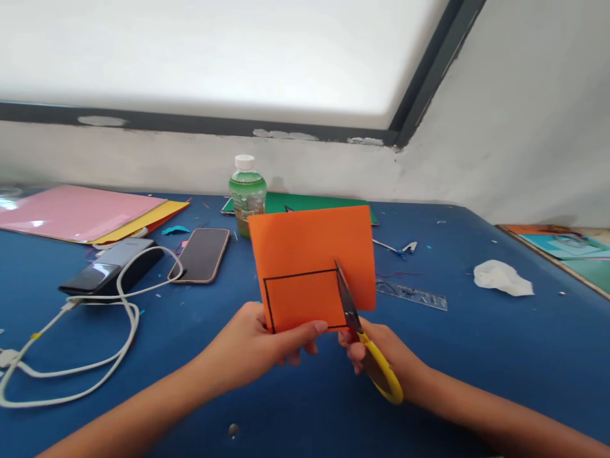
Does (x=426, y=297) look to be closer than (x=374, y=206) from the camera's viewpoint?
Yes

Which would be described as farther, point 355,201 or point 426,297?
point 355,201

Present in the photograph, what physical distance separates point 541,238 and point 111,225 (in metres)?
1.458

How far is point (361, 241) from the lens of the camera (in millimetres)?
178

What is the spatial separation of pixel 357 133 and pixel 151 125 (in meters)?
0.491

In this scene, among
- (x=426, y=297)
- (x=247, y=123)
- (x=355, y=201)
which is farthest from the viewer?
(x=355, y=201)

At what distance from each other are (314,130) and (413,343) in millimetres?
591

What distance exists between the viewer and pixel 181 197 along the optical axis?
560 millimetres

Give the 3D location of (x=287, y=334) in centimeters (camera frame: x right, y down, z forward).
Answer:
(-1.5, 11.3, 16.1)

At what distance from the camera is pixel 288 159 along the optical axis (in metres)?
0.546

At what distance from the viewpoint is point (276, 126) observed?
47.8 centimetres

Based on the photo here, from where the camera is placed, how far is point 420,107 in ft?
1.542

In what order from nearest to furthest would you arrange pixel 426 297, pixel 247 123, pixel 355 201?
pixel 426 297 → pixel 247 123 → pixel 355 201

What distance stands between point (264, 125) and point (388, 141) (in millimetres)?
321

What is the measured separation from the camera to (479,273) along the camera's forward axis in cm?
42.5

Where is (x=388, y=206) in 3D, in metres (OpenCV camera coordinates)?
(0.268, -0.097, 0.658)

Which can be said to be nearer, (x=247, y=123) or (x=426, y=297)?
(x=426, y=297)

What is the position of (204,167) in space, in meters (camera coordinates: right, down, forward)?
(-0.270, -0.217, 0.530)

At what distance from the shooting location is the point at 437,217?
613 millimetres

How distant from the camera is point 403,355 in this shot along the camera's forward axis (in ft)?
0.693

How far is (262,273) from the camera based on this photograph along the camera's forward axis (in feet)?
0.570

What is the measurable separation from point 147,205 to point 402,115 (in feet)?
2.307

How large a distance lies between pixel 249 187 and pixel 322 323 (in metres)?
0.271
